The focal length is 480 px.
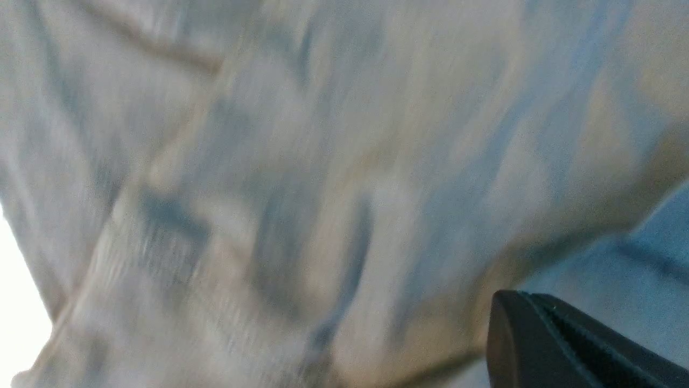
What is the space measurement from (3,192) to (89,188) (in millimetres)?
21

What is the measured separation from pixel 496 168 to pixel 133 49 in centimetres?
10.4

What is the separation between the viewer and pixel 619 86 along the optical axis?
0.15 meters

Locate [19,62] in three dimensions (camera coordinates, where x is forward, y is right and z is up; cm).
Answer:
(11.9, -8.0, 3.4)

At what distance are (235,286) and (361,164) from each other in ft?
0.16

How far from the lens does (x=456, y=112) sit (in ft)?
0.46

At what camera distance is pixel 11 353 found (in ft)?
0.44

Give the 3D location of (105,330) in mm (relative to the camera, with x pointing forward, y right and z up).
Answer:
(136, -67, -36)

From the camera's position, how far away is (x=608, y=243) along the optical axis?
0.509 feet

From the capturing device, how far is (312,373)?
14.5 centimetres

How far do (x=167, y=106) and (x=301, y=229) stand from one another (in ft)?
0.16

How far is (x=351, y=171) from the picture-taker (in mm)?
138

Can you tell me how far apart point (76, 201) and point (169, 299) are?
0.04m

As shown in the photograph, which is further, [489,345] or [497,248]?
[497,248]

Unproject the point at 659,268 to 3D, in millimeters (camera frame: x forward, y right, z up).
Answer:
(159, 102, -22)

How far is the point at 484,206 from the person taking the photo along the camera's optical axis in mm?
144

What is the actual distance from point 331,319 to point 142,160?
0.07 metres

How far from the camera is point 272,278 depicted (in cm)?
13.8

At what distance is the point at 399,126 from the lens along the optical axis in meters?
0.14
